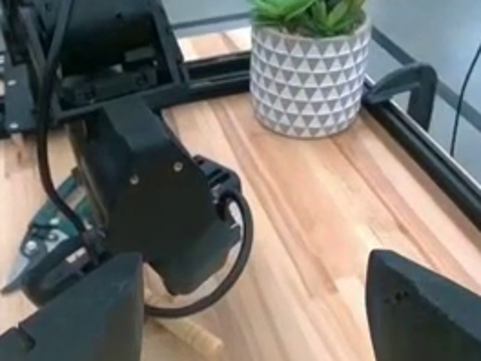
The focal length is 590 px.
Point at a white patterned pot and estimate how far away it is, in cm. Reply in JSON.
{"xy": [307, 72], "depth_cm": 62.6}
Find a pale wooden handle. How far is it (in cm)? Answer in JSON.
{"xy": [184, 329], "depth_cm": 46.3}
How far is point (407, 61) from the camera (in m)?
2.570
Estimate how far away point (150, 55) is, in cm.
34.4
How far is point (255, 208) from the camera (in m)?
0.592
